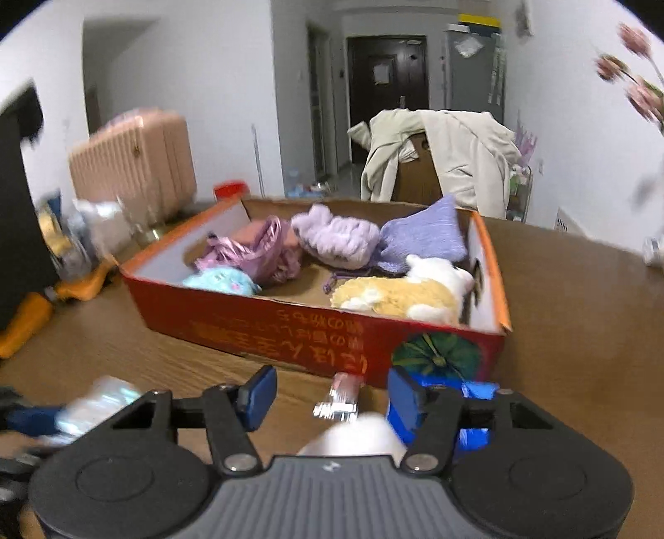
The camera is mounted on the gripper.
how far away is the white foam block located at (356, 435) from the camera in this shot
13.9 cm.
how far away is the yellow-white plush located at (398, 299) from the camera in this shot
22.1 cm.
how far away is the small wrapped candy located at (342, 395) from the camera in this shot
18.1 cm.
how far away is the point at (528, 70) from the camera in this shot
129.2 cm.
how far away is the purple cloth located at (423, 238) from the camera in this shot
30.2 cm.
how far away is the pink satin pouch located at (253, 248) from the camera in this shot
32.6 cm.
